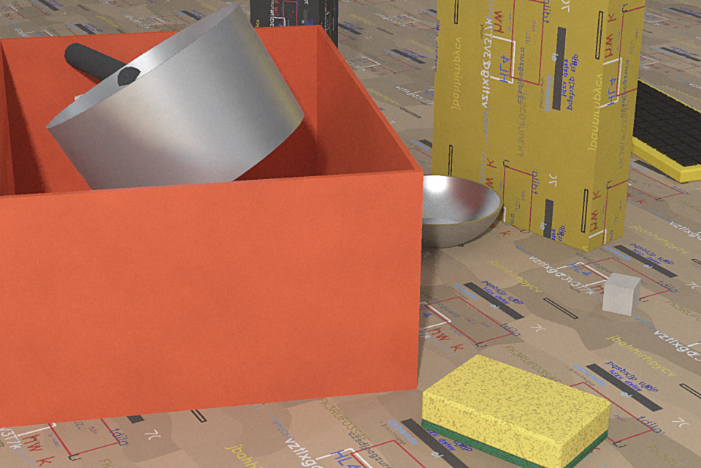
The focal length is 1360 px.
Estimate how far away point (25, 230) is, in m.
0.888
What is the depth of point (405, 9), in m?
2.041
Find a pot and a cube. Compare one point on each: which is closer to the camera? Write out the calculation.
Pot: pixel (178, 108), depth ≈ 93.4 cm
Cube: pixel (621, 294), depth ≈ 110.3 cm
Comparison: 93.4 < 110.3
Answer: pot
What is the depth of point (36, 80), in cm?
125.0
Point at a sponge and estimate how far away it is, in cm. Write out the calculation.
Position in the image: (515, 414)
Edge pixels: (431, 386), (598, 445)
Size in pixels = √((598 − 431)² + (445 − 386)²) = 177 px
Actual size ≈ 11.9 cm
Depth = focal length × actual size / size in pixels = 1360 × 11.9 / 177 = 91.4 cm
